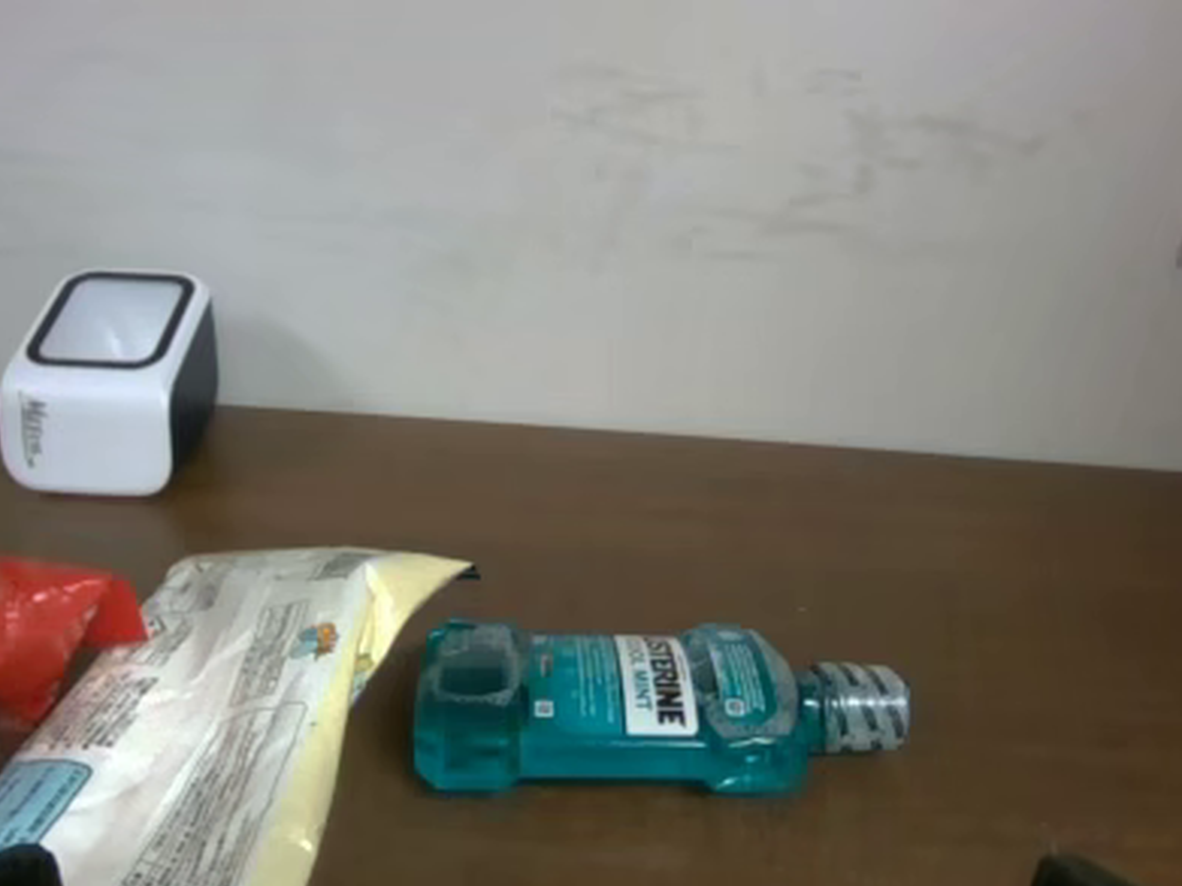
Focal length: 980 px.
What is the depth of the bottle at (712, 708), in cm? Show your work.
Physical span ≈ 17.4 cm
Edge pixels: (418, 705), (908, 710)
Span in pixels = √((908 − 418)² + (710 − 705)²) = 490 px
Distance = focal length × physical span ÷ span in pixels = 980 × 17.4 ÷ 490 = 34.8 cm
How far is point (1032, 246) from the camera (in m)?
0.559
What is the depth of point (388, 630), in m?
0.336
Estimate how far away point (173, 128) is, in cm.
55.8
